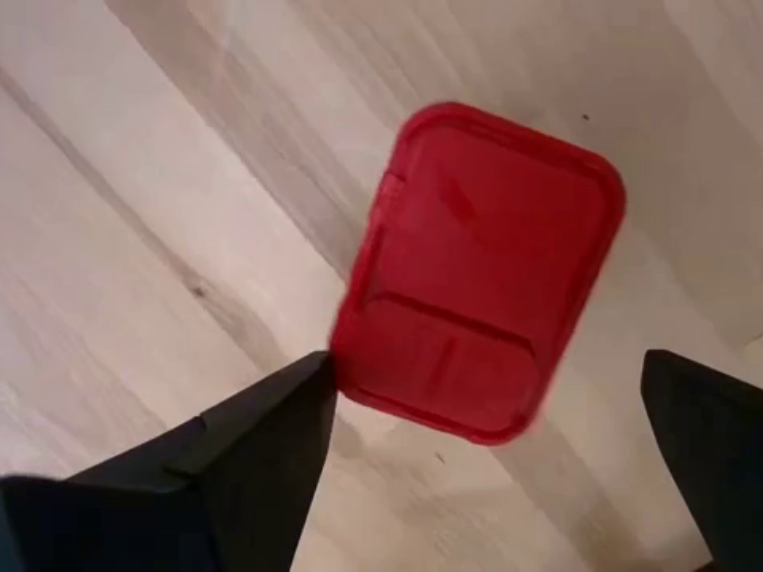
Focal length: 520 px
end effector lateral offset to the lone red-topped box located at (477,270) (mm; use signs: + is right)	-2
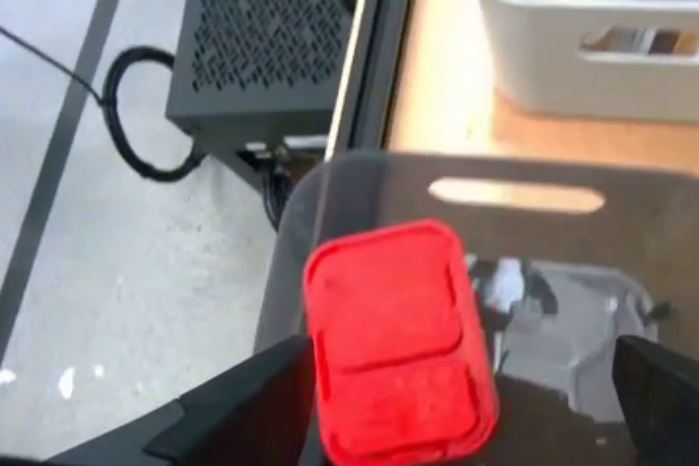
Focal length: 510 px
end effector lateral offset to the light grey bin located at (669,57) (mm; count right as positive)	+82
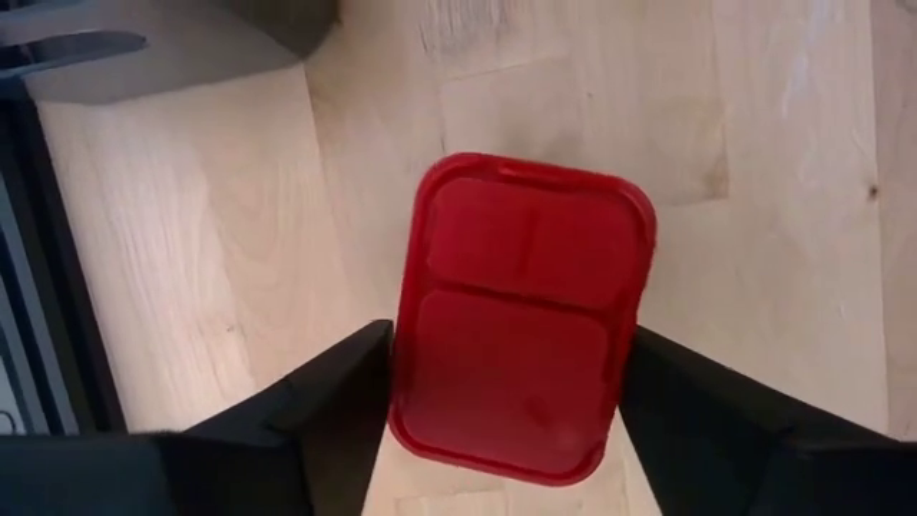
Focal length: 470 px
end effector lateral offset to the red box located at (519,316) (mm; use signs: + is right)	+1
